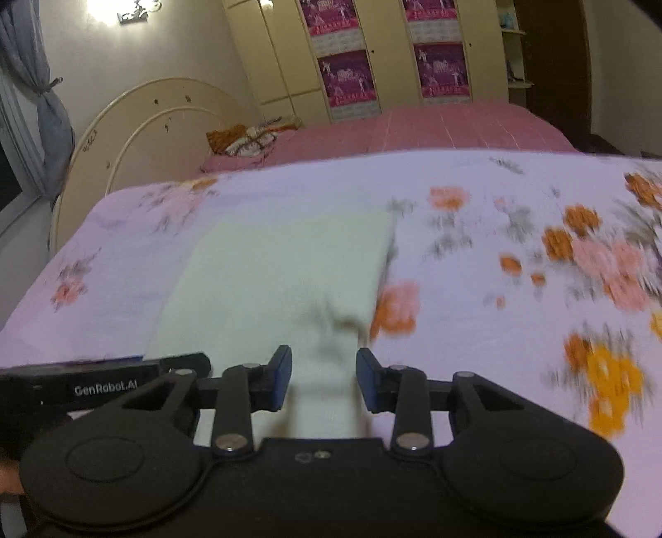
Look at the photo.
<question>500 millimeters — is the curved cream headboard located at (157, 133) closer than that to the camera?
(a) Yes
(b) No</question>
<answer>b</answer>
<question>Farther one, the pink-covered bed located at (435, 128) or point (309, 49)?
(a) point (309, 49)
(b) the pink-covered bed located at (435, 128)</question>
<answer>a</answer>
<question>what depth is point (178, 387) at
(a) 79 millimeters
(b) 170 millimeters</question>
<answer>a</answer>
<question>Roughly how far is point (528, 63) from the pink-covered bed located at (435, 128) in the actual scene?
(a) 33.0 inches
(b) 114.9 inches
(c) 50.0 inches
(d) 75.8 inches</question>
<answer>d</answer>
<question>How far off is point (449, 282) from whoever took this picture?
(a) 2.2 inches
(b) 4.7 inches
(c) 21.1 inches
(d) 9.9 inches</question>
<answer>d</answer>
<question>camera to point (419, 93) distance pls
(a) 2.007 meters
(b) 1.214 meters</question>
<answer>a</answer>
